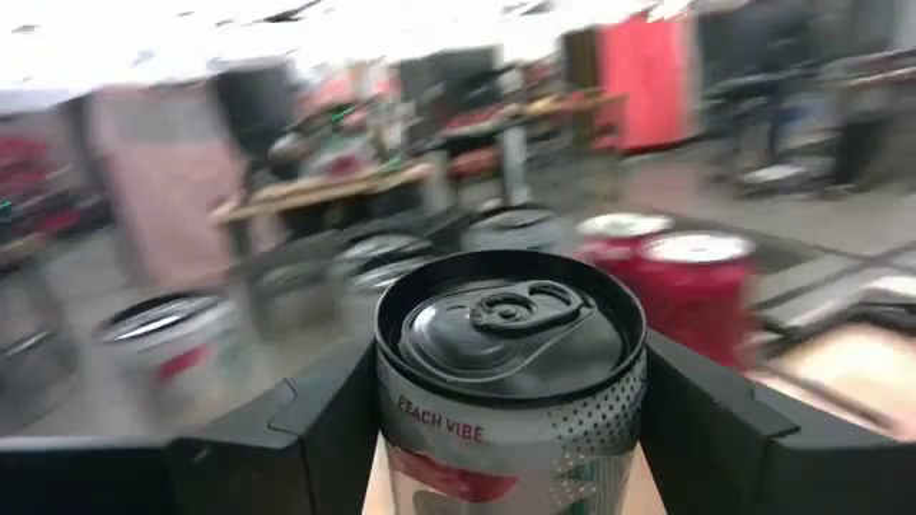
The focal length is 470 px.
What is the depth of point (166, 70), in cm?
354.1
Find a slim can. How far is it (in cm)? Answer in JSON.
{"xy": [510, 386], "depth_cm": 8.1}
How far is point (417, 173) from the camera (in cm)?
277.3
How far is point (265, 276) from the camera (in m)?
2.935
